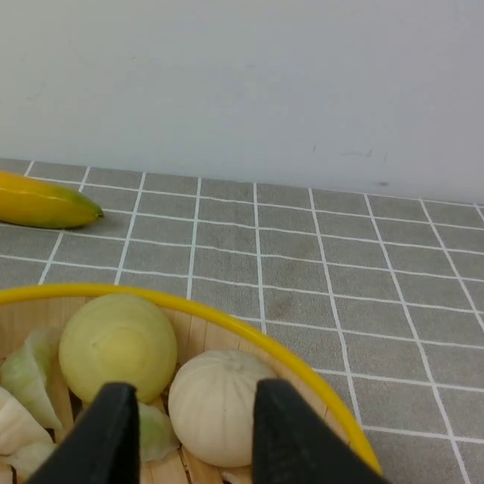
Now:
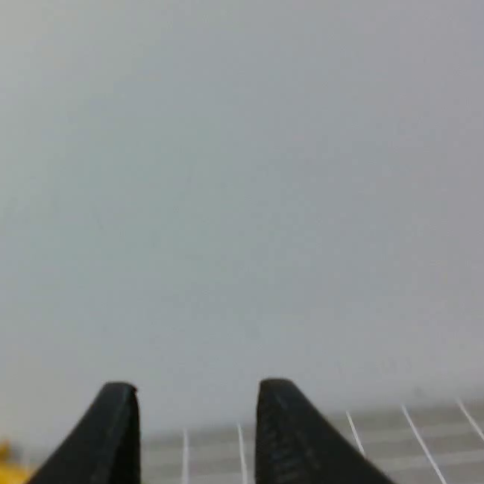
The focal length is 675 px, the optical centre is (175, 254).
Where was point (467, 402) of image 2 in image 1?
[429, 204]
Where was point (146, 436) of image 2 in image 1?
[102, 167]
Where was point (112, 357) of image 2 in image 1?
[84, 73]
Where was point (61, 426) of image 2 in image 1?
[15, 136]
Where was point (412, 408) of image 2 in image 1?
[374, 198]
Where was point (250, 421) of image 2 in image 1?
[212, 176]
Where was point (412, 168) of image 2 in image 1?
out of view
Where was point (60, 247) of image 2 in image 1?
out of view
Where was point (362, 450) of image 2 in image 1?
[317, 224]
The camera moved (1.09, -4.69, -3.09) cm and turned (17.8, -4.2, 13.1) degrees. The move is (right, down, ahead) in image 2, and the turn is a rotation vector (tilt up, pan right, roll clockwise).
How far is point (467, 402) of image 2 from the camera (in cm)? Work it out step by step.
Match in image 1: (429, 204)
Lens distortion: small
Corrected for the turn = (429, 204) rotated by (-17.8, 4.2, -13.1) degrees = (496, 351)
Parallax in y = 351 − 402 = -51 px
Pixels from centre = 351 − 254 = 97 px
Depth = (focal length × move down − pixels from centre × move ahead) / parallax = (675 × (-4.69) − 97 × (-3.09)) / (-51) = (-3165.75 − (-299.73)) / (-51) = -2866.02 / (-51) = 56.2 cm
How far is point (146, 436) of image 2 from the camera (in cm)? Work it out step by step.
Match in image 1: (102, 167)
Lens distortion: small
Corrected for the turn = (102, 167) rotated by (-17.8, 4.2, -13.1) degrees = (157, 390)
Parallax in y = 390 − 436 = -46 px
Pixels from centre = 390 − 254 = 136 px
Depth = (focal length × move down − pixels from centre × move ahead) / parallax = (675 × (-4.69) − 136 × (-3.09)) / (-46) = (-3165.75 − (-420.24)) / (-46) = -2745.51 / (-46) = 59.7 cm
